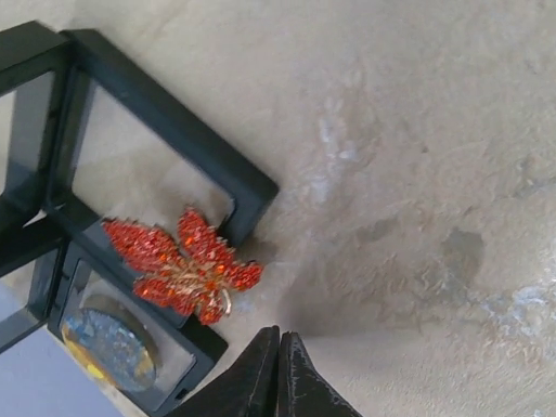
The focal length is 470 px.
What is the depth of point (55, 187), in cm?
16.1
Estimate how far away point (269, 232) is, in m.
0.138
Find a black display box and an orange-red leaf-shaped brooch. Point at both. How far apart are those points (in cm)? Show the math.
Black display box: at (35, 233), depth ≈ 16.2 cm
Orange-red leaf-shaped brooch: at (191, 270), depth ≈ 14.5 cm
Offset across the image ≈ 6.0 cm
Depth offset = 16.2 - 14.5 = 1.7 cm
Total distance = sqrt(offset across the image^2 + depth offset^2) = sqrt(6.0^2 + 1.7^2) = 6.2 cm
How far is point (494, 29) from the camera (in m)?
0.088
